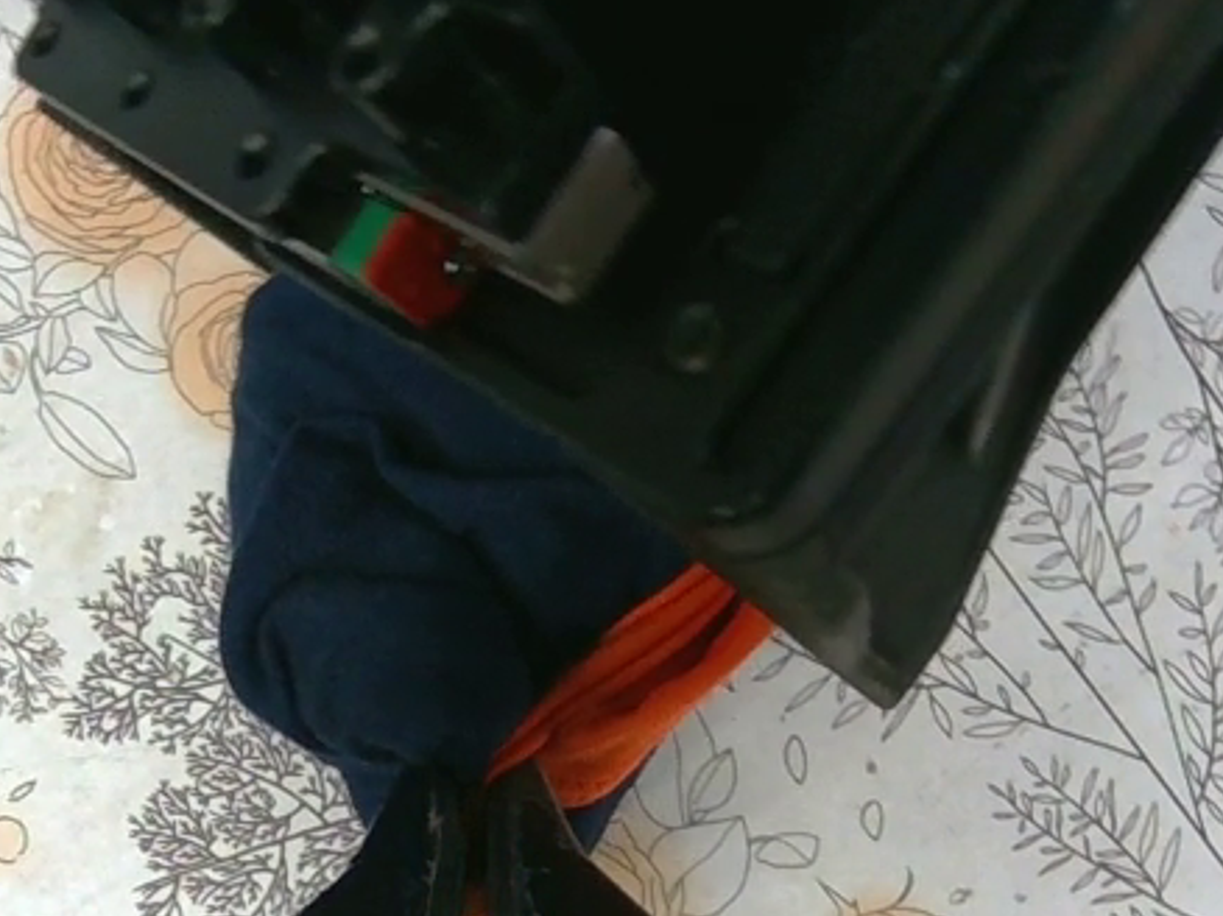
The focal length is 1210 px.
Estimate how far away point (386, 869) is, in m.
0.103
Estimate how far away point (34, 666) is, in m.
0.199
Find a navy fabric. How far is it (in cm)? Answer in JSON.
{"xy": [442, 565], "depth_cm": 13.2}
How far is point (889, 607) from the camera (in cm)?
11.8
